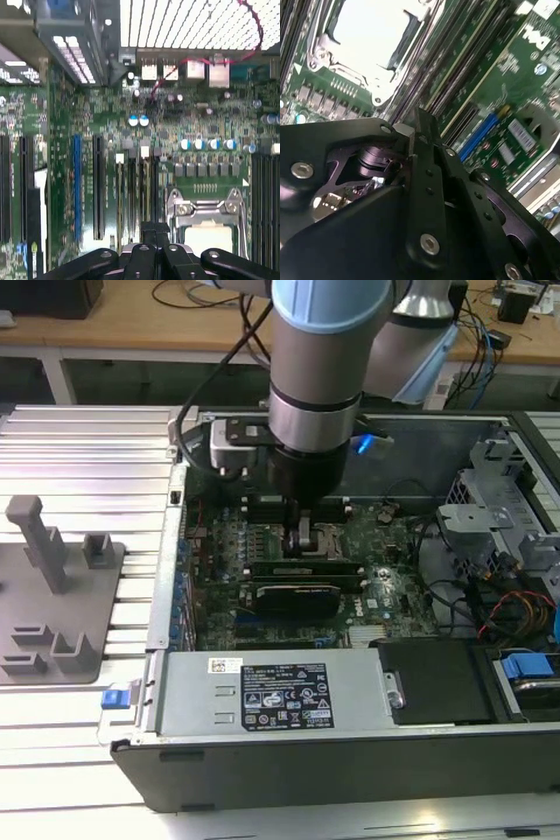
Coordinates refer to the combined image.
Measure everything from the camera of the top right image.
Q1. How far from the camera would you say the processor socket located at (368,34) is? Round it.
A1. 7 in

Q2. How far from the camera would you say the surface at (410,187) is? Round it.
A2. 3 in

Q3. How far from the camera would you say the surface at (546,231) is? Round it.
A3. 4 in

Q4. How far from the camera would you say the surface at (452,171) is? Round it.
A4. 5 in

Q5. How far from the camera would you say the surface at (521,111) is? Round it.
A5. 7 in

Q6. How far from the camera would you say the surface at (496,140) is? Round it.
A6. 7 in

